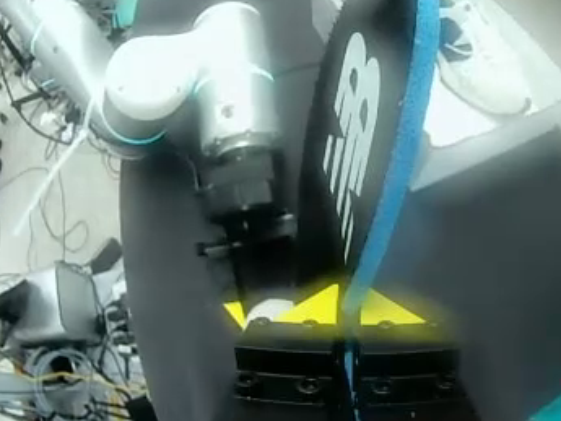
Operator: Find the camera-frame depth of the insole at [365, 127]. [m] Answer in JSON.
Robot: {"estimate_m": 0.090}
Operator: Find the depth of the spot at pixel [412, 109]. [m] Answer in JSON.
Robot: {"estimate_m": 0.068}
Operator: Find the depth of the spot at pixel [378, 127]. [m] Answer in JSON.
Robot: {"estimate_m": 0.082}
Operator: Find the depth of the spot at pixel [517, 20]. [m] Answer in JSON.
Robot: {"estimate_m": 1.619}
